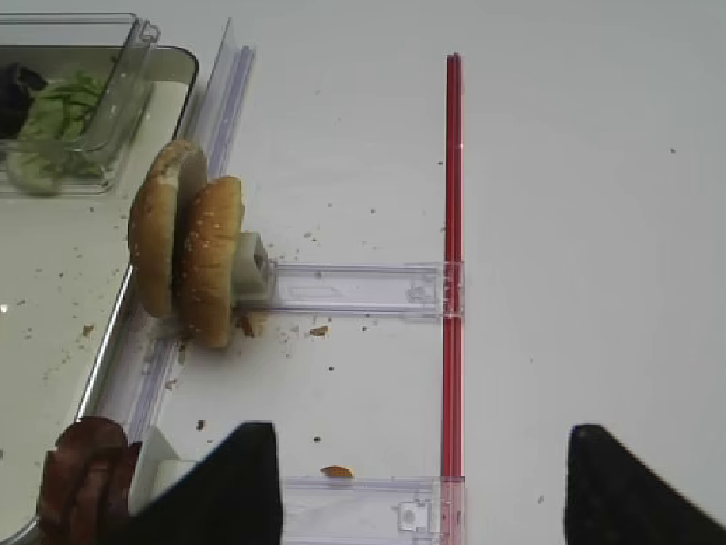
**How far do the fingertips need to slide left or right to match up with the thin red strip at 453,339? Use cm. Use signs: + is right.**
1.9

**How far in the gripper's pointing direction does the thin red strip at 453,339 lie beyond the fingertips? Use cm.**
25.7

